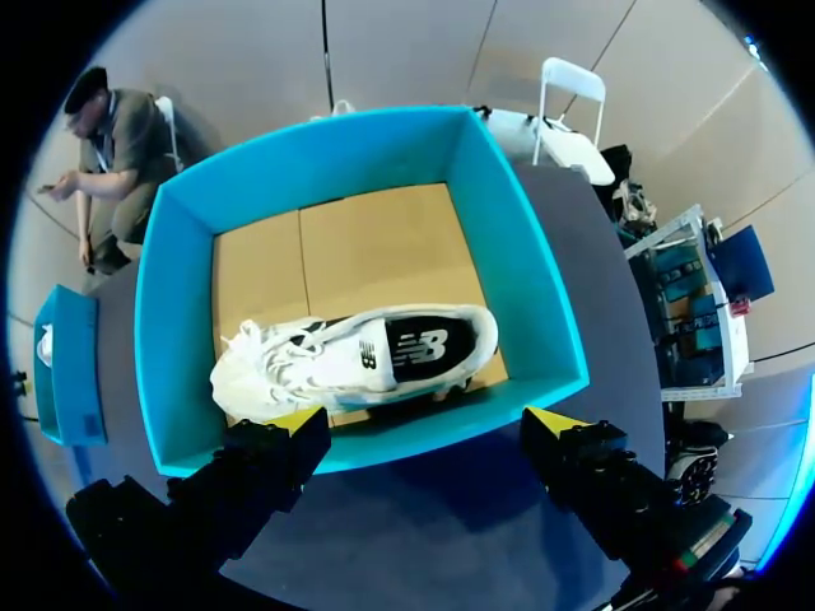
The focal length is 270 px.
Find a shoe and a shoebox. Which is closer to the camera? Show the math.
Shoe: at (386, 355), depth ≈ 18.7 cm
Shoebox: at (326, 162), depth ≈ 25.7 cm
Compare the depths: 18.7 < 25.7
Closer to the camera: shoe
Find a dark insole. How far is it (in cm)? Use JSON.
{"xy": [428, 344], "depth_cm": 25.8}
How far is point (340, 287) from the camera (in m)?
0.305
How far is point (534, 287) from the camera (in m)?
0.220
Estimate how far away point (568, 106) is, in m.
1.368
